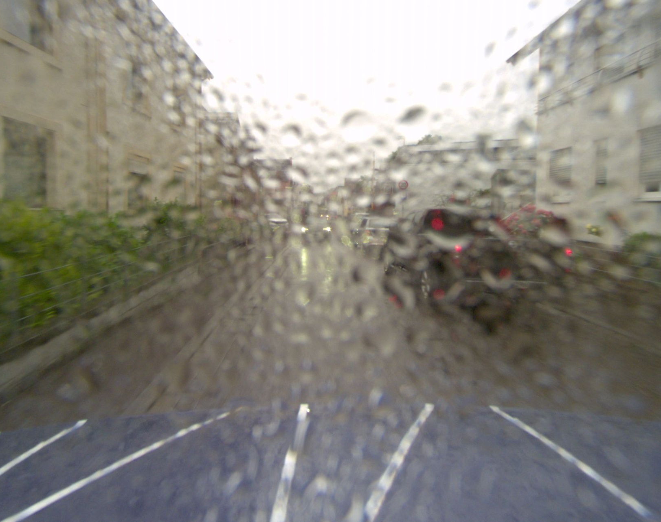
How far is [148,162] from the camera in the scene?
941cm

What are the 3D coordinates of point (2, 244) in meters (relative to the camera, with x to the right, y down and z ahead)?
(-2.97, -0.14, 3.13)

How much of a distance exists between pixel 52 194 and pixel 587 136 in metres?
11.9

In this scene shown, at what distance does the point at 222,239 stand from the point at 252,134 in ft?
42.7

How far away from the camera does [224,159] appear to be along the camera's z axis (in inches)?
669

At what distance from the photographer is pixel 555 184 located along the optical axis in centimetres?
1086

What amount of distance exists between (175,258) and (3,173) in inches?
133

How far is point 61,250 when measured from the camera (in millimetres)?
3728

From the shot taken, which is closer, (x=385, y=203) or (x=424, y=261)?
(x=424, y=261)

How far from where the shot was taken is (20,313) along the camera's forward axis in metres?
3.26

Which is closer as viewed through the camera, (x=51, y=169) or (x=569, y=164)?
(x=51, y=169)

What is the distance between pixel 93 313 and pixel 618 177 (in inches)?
408

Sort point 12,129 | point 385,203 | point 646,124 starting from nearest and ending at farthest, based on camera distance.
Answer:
point 12,129
point 646,124
point 385,203

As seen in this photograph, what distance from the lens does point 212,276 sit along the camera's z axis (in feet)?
29.0

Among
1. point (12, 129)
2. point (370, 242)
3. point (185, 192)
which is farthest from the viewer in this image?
point (370, 242)

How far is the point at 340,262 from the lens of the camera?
1280 centimetres

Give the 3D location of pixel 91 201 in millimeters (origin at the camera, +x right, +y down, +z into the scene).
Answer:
(-4872, -1210, 7079)

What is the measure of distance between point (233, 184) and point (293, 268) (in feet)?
29.6

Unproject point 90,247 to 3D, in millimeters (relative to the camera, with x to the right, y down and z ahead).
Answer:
(-3252, -180, 4764)

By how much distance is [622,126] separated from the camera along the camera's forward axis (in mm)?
8314

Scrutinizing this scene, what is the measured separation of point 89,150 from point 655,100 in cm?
1127

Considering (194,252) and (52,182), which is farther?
(194,252)

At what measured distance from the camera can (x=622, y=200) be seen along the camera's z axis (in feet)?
27.8
